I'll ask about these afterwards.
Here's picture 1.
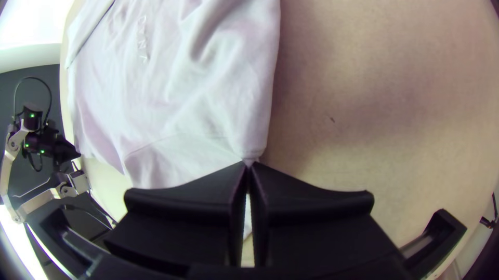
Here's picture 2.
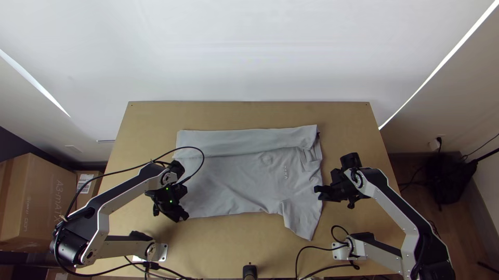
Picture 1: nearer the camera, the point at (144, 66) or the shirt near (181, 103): The shirt near (181, 103).
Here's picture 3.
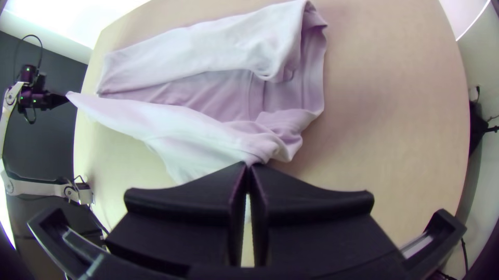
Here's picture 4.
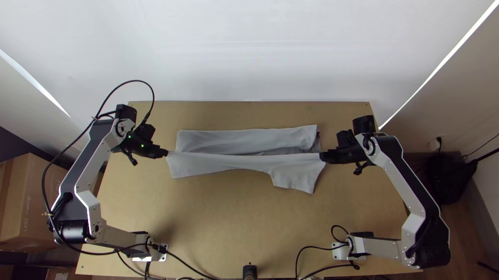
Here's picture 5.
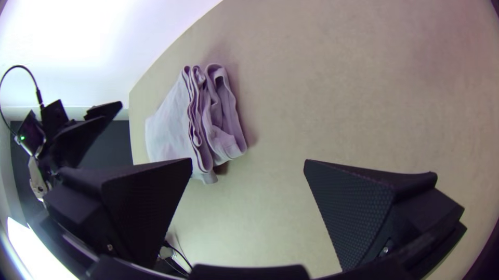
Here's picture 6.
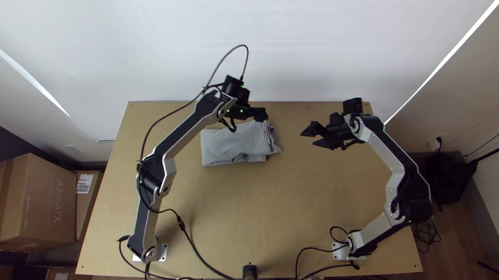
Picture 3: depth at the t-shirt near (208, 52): 0.25 meters.
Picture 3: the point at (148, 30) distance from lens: 0.37 meters.
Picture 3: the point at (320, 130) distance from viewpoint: 0.21 meters.
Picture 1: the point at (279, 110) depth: 0.12 meters.
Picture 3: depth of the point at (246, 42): 0.23 meters.
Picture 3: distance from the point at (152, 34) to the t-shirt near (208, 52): 0.23 meters.
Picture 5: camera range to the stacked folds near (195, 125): 0.26 meters.
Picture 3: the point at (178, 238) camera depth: 0.03 meters.
